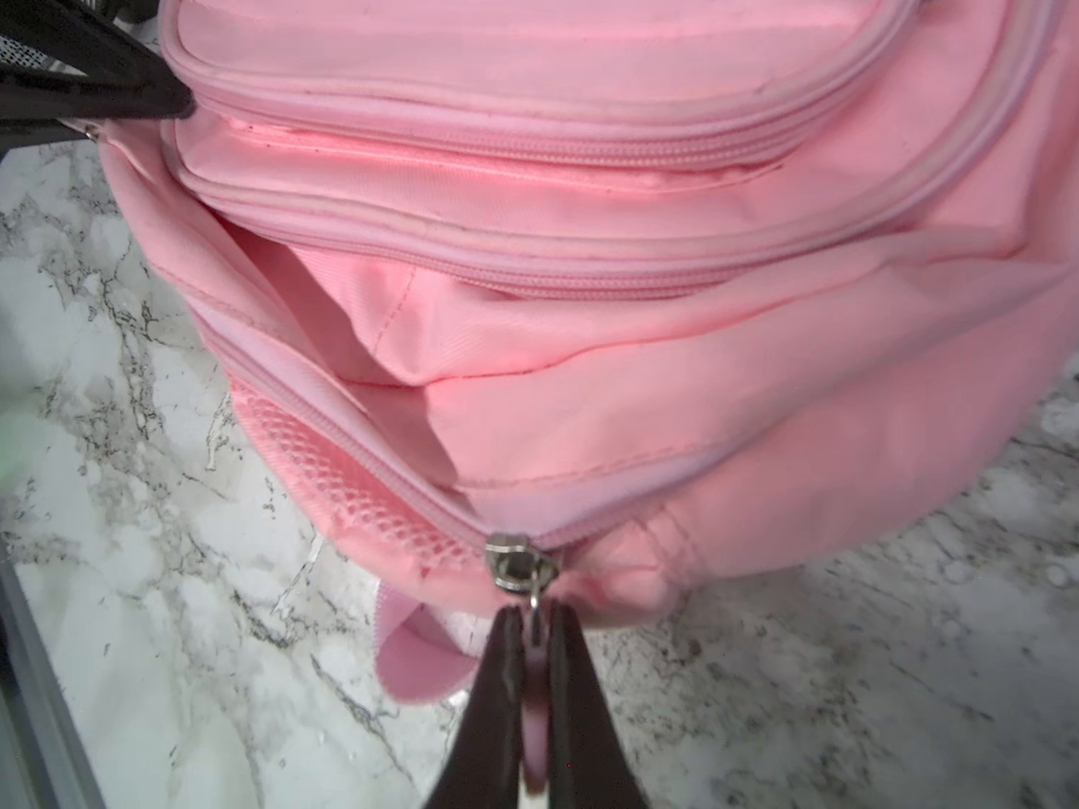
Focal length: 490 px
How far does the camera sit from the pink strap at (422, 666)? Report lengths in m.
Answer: 0.134 metres
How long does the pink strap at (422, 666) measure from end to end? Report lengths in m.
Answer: 0.029 metres
